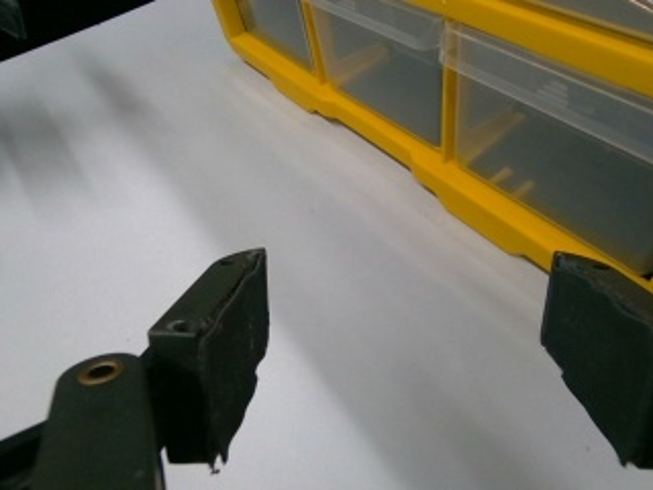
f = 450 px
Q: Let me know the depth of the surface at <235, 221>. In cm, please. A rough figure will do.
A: around 29 centimetres
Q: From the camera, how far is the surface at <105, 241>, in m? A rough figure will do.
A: around 0.30 metres
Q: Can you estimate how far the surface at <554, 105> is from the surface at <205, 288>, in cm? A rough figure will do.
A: around 14 centimetres
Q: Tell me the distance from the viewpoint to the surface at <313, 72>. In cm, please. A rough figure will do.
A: around 32 centimetres
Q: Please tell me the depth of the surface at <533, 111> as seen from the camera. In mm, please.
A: around 178 millimetres
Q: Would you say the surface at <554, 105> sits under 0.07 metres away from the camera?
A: nope
